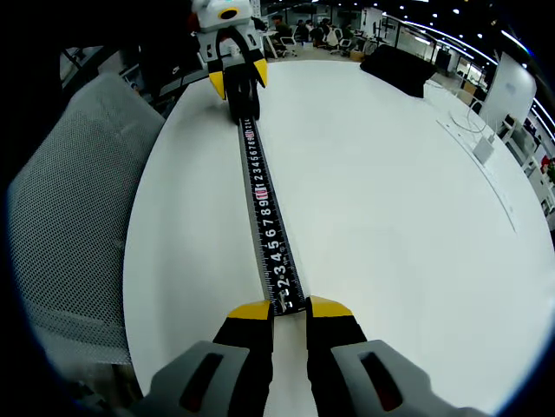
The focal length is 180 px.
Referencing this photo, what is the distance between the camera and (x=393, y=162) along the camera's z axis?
19.2 cm

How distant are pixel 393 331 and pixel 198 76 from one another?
1.204 metres

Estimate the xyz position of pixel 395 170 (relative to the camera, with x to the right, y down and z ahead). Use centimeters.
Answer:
(13.2, -5.1, 18.5)

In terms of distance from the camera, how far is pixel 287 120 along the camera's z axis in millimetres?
244

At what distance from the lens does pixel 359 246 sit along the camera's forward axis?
0.143 meters

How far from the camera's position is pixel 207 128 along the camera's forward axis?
25.3 centimetres

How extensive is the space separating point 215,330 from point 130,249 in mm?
135

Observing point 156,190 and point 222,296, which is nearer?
point 222,296

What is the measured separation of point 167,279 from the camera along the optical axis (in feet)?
0.443

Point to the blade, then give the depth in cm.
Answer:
(270, 235), 14.4 cm

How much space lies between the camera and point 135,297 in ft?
0.405

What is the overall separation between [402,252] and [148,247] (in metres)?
0.246

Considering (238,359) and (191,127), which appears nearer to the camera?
(238,359)

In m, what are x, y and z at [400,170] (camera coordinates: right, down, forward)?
(0.139, -0.052, 0.185)

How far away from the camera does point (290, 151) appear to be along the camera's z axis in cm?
20.6

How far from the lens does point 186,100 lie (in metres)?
0.348

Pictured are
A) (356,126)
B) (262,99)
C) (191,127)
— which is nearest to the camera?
(356,126)

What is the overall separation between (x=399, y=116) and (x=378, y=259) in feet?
0.922
